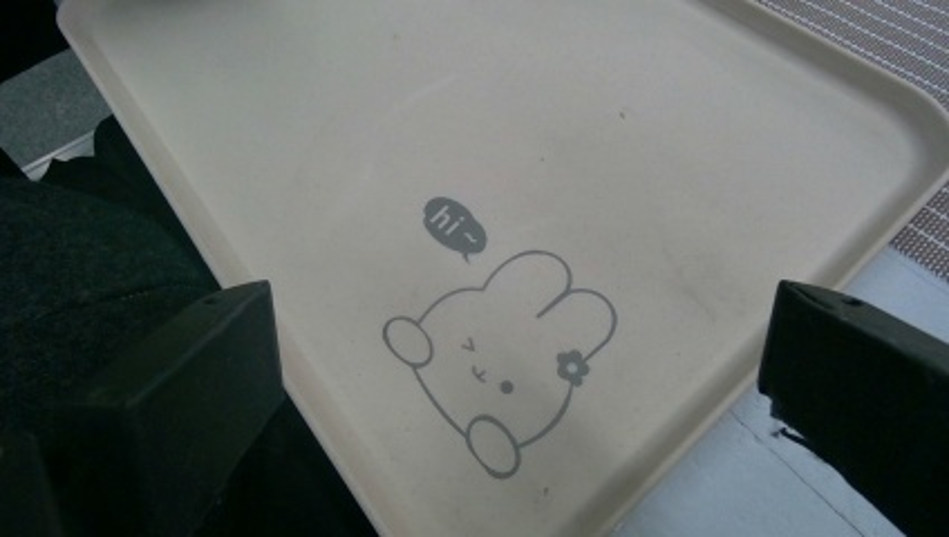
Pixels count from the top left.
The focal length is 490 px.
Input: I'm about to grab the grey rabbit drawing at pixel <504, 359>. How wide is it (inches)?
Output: approx. 2.8 inches
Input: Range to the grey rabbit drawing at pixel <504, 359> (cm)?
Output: approx. 17.1 centimetres
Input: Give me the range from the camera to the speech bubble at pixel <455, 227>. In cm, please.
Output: approx. 19.7 centimetres
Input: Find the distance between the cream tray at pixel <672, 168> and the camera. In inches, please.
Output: approx. 8.0 inches
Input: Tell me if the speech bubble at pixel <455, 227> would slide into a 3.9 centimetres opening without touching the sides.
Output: yes
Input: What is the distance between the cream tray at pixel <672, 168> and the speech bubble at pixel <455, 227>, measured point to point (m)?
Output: approx. 0.094 metres
